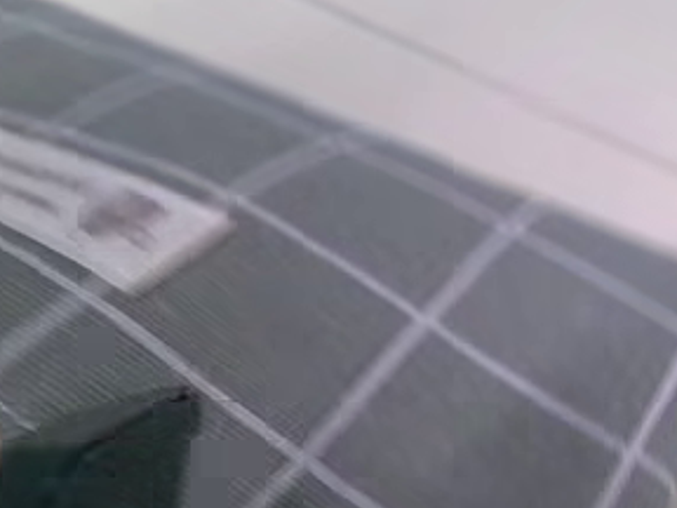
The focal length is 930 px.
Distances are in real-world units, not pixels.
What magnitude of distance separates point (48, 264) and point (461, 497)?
8.0 centimetres

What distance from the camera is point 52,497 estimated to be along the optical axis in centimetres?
7.1

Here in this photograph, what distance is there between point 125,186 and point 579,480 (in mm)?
102

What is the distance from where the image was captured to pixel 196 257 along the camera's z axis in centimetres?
17.0

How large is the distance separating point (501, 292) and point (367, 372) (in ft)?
0.12

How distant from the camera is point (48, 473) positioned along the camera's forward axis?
0.244 ft

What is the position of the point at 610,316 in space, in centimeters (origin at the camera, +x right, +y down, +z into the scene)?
(5.3, 1.2, 17.7)

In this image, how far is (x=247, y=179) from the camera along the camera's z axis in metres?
0.19

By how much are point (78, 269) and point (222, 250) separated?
0.082ft

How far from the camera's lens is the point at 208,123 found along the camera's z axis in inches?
8.45

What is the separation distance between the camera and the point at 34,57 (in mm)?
235

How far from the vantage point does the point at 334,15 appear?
333 millimetres

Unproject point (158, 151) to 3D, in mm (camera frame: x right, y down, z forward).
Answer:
(-36, -21, 200)

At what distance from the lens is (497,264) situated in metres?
0.18

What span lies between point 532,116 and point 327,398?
0.578 feet

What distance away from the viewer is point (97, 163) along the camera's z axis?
0.631ft

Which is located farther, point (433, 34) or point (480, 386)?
point (433, 34)

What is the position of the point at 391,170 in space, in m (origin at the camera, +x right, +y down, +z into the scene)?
(0.012, -0.018, 0.207)

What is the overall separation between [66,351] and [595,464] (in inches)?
3.34

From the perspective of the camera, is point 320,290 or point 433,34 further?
point 433,34
